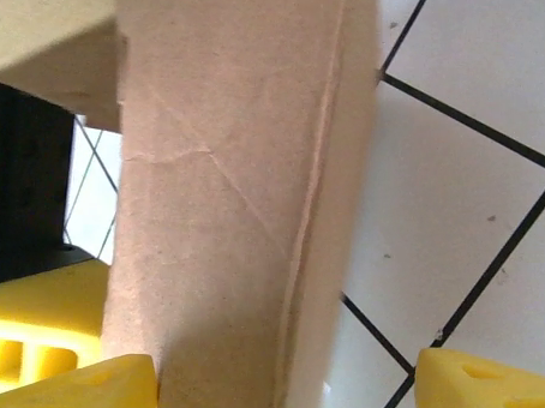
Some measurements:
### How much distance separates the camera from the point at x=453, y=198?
roughly 0.198 m

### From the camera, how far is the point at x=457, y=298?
roughly 0.191 m

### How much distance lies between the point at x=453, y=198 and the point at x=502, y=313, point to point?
roughly 0.050 m

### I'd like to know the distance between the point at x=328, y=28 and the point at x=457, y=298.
roughly 0.147 m

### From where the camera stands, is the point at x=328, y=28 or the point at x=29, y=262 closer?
the point at x=328, y=28

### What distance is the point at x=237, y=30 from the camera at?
roughly 0.084 m

